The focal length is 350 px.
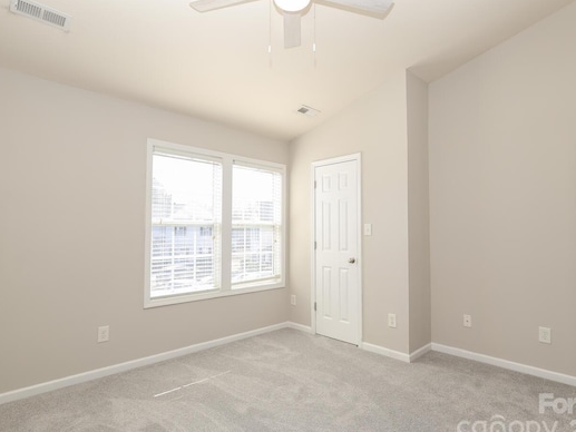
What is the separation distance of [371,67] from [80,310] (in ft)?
11.0

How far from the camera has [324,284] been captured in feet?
13.8

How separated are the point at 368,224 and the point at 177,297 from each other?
2.11 metres

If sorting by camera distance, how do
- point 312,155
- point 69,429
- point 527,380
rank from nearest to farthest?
point 69,429 → point 527,380 → point 312,155

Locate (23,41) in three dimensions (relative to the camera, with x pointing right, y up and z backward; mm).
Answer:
(-1788, 1182, -2474)

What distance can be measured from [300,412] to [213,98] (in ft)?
9.32

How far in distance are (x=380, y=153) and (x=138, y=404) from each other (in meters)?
3.08

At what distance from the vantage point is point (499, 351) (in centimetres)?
324

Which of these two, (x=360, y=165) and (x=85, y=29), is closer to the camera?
(x=85, y=29)

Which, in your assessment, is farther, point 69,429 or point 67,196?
point 67,196

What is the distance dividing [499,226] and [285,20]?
2.66 m

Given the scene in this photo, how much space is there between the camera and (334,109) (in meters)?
4.06

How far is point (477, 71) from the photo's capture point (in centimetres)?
348

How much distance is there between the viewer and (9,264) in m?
2.70

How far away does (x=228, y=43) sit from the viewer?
2807mm

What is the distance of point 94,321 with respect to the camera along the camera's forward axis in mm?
3073

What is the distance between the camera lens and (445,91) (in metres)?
3.70

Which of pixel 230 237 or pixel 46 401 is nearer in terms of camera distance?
pixel 46 401

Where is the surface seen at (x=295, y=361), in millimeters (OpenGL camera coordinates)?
(78, -1401, -3395)

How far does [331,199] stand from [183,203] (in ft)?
5.43

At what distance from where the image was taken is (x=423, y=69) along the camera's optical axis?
139 inches

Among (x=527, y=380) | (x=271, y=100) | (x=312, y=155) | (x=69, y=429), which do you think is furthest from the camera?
(x=312, y=155)

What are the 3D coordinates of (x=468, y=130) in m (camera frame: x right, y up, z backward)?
(1.81, 0.85, -3.52)
